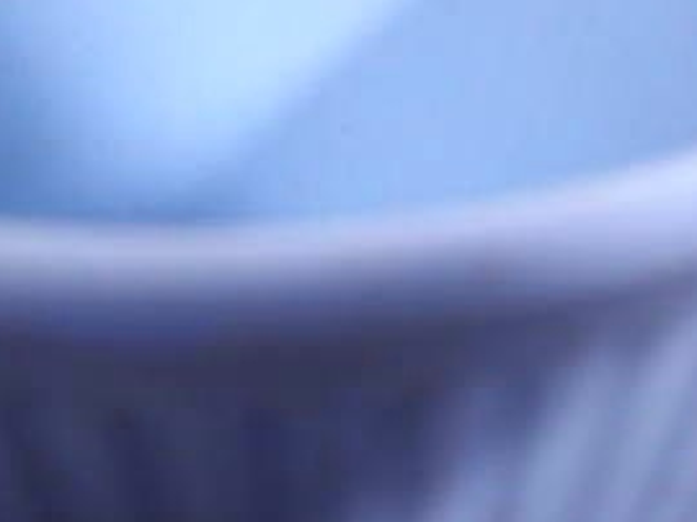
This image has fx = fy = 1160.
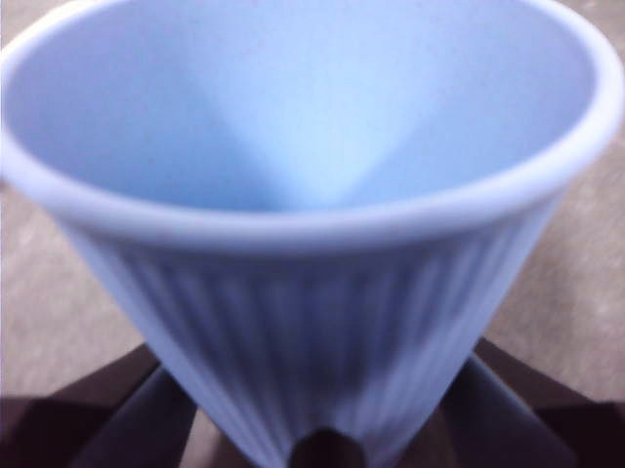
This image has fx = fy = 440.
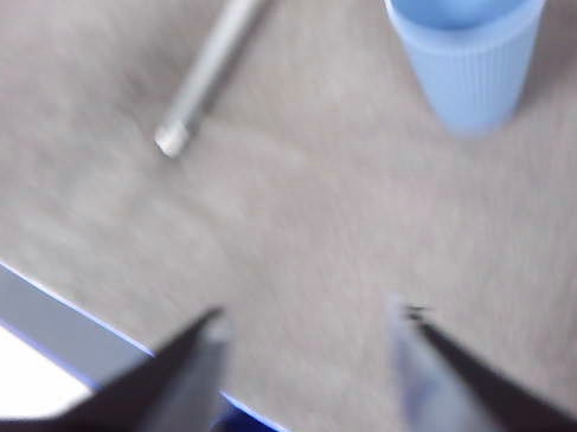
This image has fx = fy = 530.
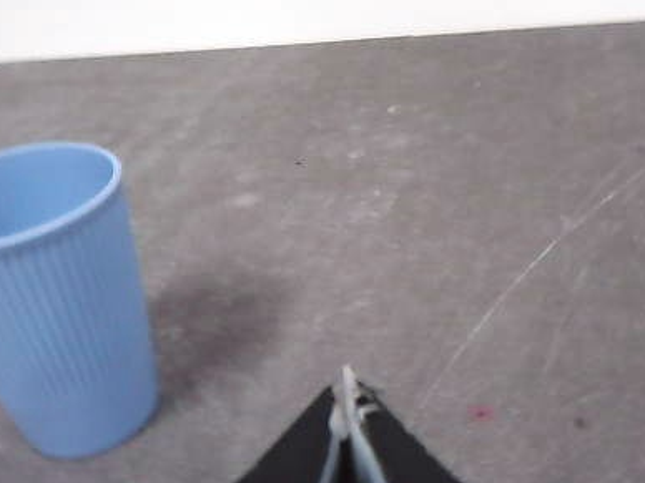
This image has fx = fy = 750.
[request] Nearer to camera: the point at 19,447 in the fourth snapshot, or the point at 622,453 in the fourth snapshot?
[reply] the point at 622,453 in the fourth snapshot
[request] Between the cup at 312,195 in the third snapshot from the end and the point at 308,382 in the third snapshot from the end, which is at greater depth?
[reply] the cup at 312,195 in the third snapshot from the end
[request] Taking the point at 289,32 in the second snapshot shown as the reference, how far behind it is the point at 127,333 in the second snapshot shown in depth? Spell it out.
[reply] six centimetres
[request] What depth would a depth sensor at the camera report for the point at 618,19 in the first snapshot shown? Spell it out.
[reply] ten centimetres
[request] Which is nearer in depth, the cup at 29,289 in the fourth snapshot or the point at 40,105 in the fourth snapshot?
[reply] the cup at 29,289 in the fourth snapshot
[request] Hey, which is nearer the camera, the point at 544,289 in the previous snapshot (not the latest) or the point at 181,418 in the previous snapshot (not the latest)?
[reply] the point at 181,418 in the previous snapshot (not the latest)
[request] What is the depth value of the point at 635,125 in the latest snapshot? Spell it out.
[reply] forty-nine centimetres
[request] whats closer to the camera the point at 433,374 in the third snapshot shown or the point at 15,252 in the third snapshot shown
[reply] the point at 433,374 in the third snapshot shown
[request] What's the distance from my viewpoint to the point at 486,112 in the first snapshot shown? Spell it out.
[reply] eleven centimetres
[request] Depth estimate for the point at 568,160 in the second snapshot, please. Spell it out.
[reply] five centimetres
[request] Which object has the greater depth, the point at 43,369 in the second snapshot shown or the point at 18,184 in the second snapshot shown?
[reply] the point at 43,369 in the second snapshot shown
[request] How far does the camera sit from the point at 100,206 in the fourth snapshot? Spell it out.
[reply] twenty-six centimetres
